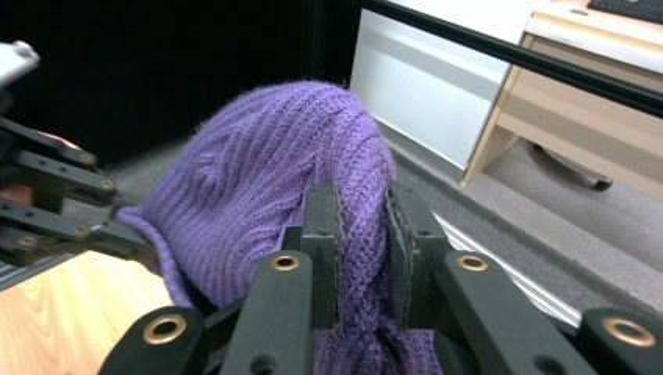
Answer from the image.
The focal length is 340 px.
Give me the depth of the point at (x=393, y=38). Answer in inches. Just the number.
57.0
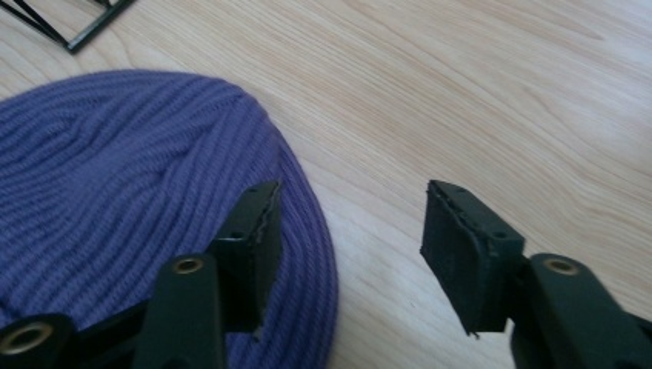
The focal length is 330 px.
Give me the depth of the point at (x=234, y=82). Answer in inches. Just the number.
7.1
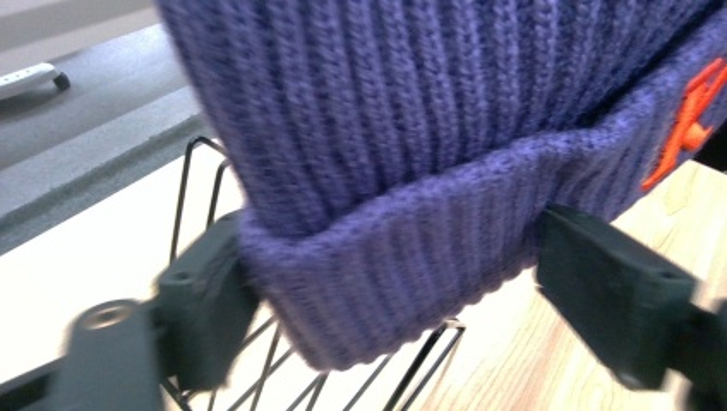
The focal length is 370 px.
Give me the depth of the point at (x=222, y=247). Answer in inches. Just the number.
2.9
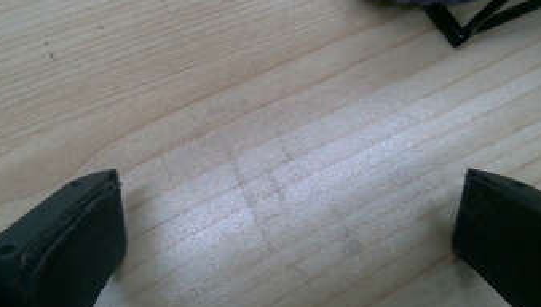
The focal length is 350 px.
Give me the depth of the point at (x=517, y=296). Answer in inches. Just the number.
2.8
